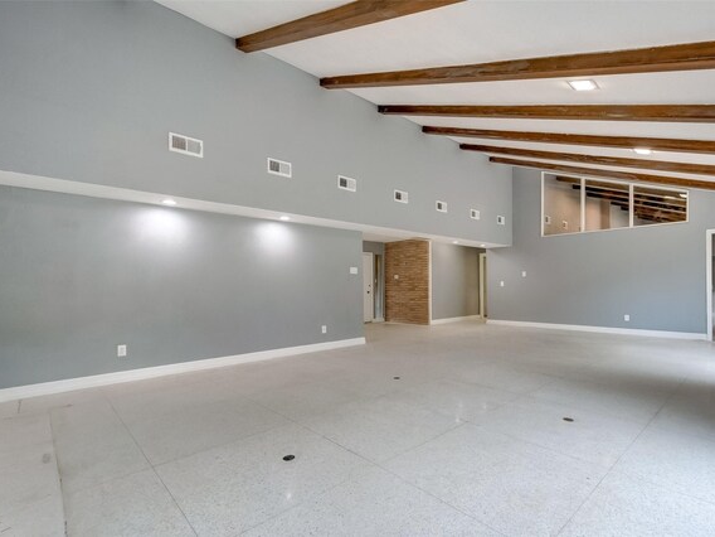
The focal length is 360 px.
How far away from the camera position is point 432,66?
4.66 meters

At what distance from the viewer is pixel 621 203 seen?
389 inches

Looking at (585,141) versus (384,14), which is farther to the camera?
(585,141)

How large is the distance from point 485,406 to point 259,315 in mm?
3883

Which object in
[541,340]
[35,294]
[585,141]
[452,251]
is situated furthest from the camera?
[452,251]

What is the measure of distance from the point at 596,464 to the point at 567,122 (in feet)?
16.1

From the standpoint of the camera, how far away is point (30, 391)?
4334 mm

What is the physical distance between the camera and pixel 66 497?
2.32 metres

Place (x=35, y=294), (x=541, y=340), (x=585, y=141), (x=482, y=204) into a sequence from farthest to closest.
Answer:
(x=482, y=204), (x=541, y=340), (x=585, y=141), (x=35, y=294)

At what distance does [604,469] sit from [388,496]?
154 centimetres

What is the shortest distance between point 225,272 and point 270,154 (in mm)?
1942

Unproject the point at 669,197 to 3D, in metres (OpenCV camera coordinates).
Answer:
(7.34, -1.67, 8.19)

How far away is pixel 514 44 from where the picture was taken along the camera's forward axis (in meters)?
3.68

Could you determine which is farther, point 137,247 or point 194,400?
point 137,247

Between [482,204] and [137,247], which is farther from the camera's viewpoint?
[482,204]

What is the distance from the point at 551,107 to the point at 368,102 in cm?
334

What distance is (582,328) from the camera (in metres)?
9.03

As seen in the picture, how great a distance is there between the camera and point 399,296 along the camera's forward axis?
437 inches

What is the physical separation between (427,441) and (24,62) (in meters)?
5.16

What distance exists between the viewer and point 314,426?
328 centimetres

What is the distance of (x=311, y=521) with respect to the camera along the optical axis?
1989mm

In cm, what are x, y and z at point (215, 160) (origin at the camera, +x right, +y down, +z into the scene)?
(-188, -144, 498)

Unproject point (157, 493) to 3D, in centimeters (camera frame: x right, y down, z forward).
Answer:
(-123, 140, 232)
